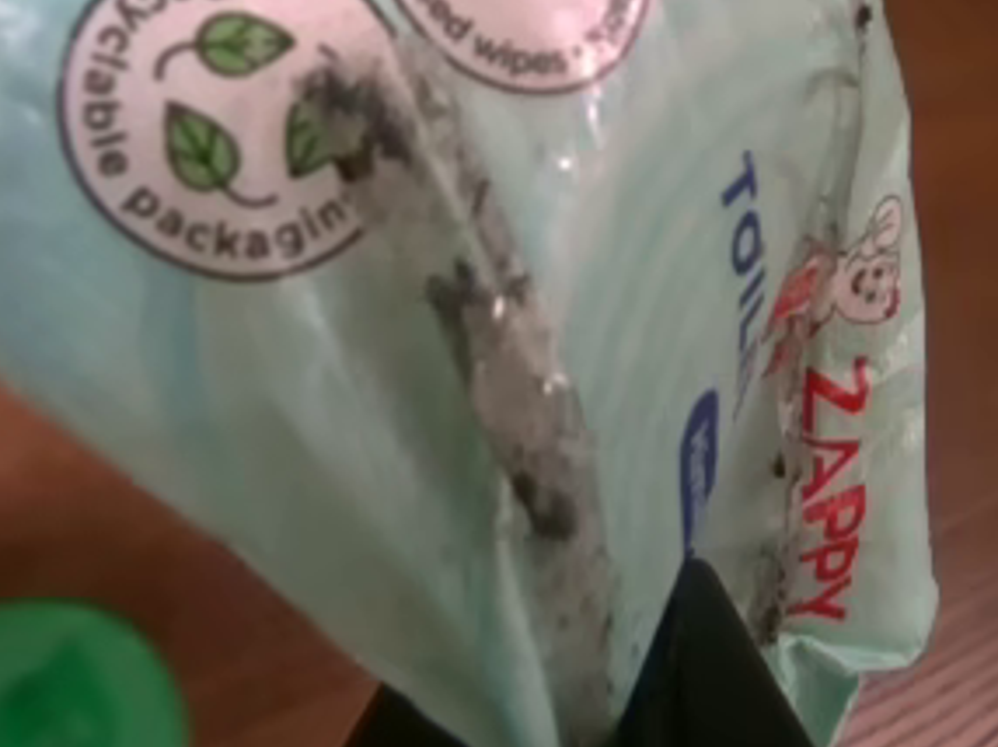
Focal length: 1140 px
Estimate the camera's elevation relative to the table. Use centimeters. 35.3 cm
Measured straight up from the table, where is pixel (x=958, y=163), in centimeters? 0.0 cm
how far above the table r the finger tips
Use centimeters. 26.2 cm
